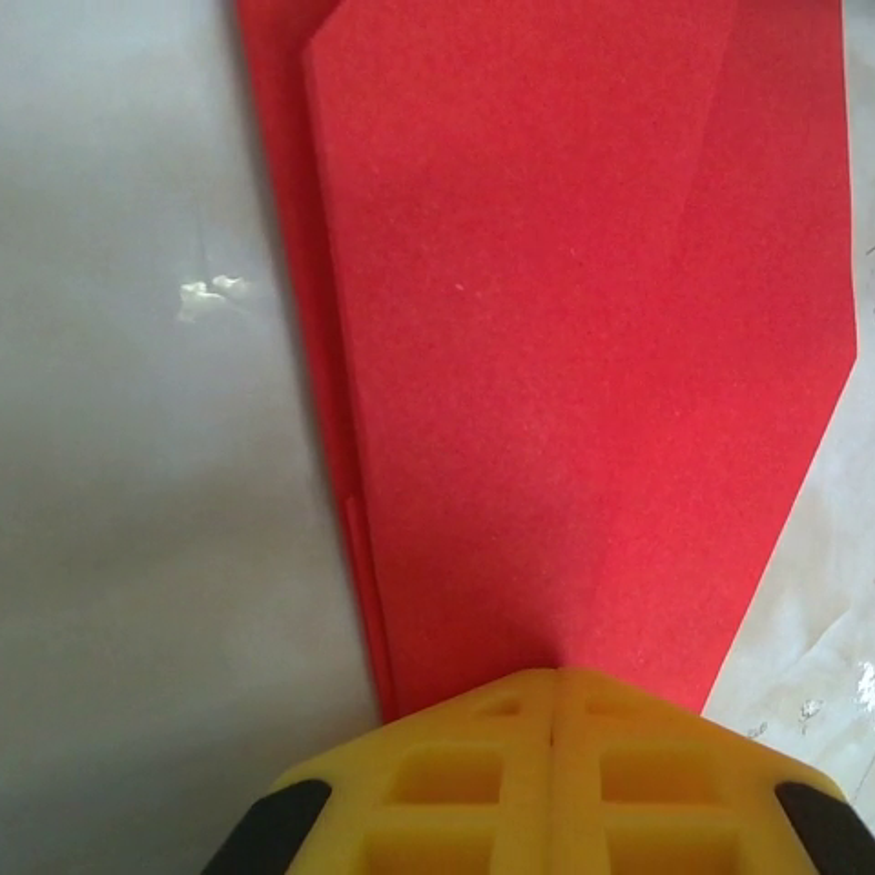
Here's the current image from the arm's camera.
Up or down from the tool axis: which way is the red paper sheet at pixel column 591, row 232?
Up.
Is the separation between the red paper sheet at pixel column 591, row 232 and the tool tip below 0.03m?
No.
